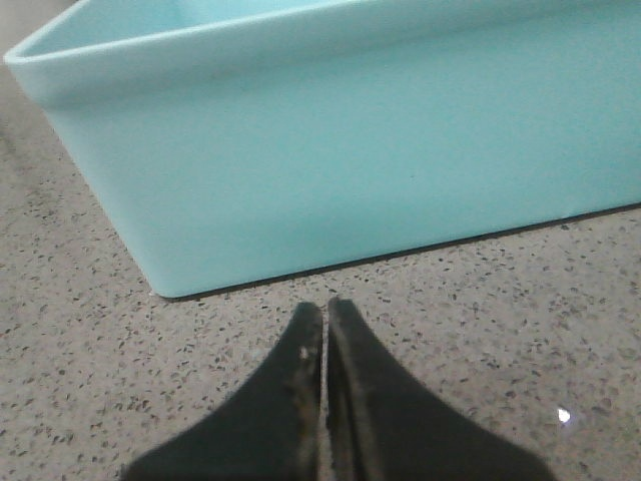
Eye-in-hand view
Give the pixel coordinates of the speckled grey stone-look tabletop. 481,332
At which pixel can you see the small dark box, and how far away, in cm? not in this picture
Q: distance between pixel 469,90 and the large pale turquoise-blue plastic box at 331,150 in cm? 4.7 cm
